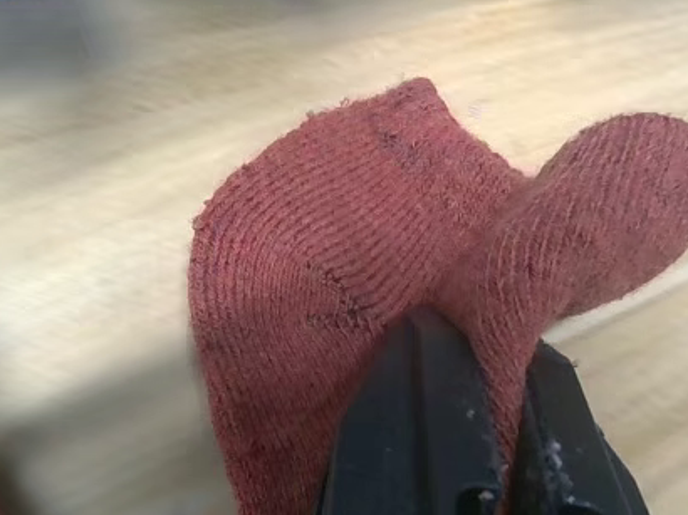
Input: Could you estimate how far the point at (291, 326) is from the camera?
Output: around 10.5 cm
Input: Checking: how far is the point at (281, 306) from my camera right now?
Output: around 10.7 cm
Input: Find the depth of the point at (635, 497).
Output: around 6.1 cm
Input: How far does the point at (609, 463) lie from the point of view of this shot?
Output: around 6.3 cm
